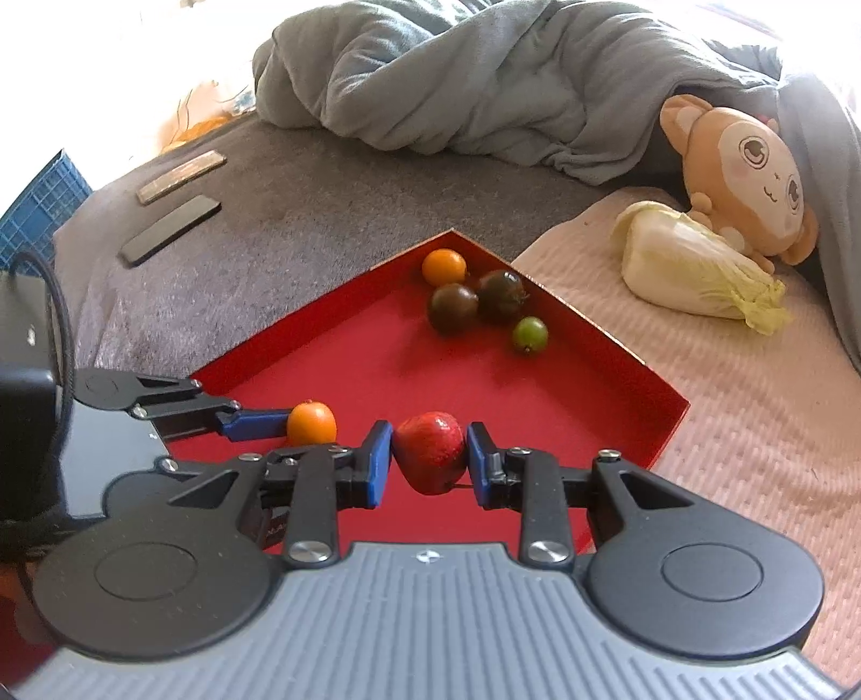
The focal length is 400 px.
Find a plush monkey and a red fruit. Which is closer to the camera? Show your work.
Plush monkey: at (748, 173), depth ≈ 28.2 cm
Red fruit: at (431, 450), depth ≈ 12.8 cm
Comparison: 12.8 < 28.2
Answer: red fruit
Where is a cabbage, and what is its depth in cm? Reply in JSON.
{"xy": [694, 267], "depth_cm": 27.9}
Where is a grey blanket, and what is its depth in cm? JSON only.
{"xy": [458, 76], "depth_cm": 40.1}
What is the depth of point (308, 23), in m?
0.43
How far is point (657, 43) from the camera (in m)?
0.33
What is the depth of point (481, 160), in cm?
50.1
